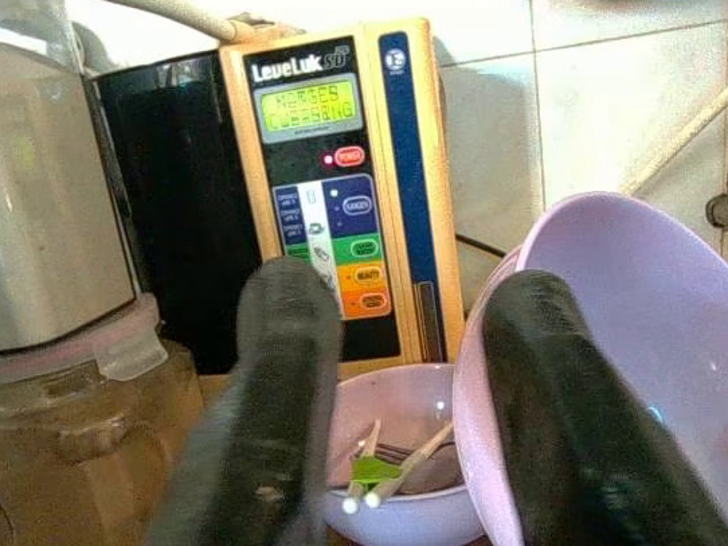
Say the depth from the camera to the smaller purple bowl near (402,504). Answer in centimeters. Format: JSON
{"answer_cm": 24.5}

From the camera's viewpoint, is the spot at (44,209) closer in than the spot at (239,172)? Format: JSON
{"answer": true}

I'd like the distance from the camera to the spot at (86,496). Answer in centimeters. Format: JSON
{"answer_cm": 27.4}

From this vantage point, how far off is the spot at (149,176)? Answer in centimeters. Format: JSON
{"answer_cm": 38.2}

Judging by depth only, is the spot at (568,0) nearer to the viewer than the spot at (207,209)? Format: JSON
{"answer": false}

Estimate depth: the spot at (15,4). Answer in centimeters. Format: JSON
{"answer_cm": 26.9}

